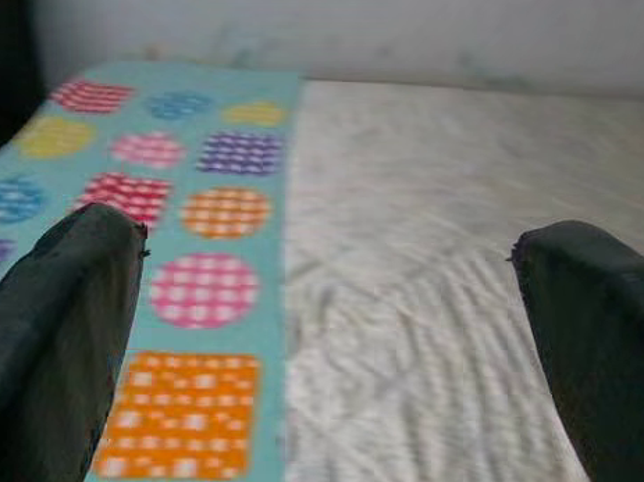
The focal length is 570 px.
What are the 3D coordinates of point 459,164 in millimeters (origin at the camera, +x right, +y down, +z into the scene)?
(231, -129, 969)

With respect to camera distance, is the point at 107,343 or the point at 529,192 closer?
the point at 107,343

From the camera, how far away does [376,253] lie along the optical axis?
756 millimetres

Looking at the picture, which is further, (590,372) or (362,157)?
(362,157)

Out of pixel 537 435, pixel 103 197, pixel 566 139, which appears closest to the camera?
pixel 537 435

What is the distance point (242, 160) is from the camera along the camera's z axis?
92.1 cm

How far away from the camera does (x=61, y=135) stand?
0.921m

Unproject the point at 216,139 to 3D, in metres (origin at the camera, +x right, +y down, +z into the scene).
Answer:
(-0.184, -0.176, 0.968)

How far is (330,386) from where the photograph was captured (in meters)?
0.571

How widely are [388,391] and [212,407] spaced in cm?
17.3

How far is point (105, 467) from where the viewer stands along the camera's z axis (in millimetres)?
481

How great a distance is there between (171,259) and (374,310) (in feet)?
0.854

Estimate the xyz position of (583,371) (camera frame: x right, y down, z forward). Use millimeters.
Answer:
(38, 19, 86)

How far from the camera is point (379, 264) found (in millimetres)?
737

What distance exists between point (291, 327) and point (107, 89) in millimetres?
711

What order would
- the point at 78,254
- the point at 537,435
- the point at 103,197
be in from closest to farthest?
1. the point at 78,254
2. the point at 537,435
3. the point at 103,197

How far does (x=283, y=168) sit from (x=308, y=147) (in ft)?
0.298

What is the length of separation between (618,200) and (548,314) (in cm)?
92.2

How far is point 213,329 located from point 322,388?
5.42 inches

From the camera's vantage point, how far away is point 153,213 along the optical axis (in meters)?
0.783

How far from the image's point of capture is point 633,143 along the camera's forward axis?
3.583ft

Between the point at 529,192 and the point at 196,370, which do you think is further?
the point at 529,192

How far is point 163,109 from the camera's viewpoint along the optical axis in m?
1.041
